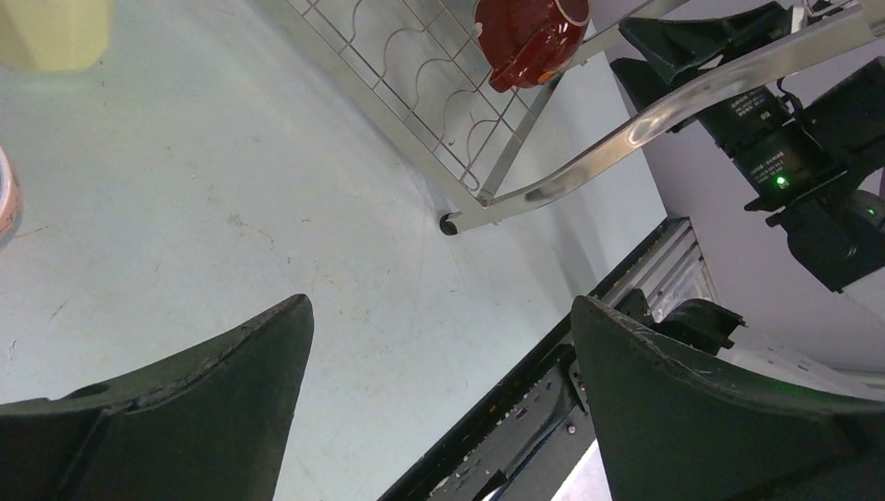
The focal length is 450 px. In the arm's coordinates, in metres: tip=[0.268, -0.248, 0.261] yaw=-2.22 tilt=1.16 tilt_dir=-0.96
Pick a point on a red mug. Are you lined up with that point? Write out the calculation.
Red mug: at (532, 30)
Spot straight below the gripper: (258, 323)
Gap right in the picture ~ 0.211 m
Gap up in the picture ~ 0.284 m
Picture right, in the arm's axes = (cos(yaw), sin(yaw)) = (cos(-2.22), sin(-2.22)) = (-0.605, -0.797)
Picture up, in the arm's axes = (-sin(yaw), cos(yaw)) = (0.797, -0.605)
Move = gap right * picture right + gap up * picture up = 0.211 * (-0.605, -0.797) + 0.284 * (0.797, -0.605) = (0.099, -0.340) m
Goal = tip + move = (0.268, -0.248) + (0.099, -0.340) = (0.367, -0.588) m
Distance to move = sqrt(0.099**2 + (-0.340)**2) = 0.354 m
Lined up (within 0.02 m)? 0.354 >= 0.02, so no
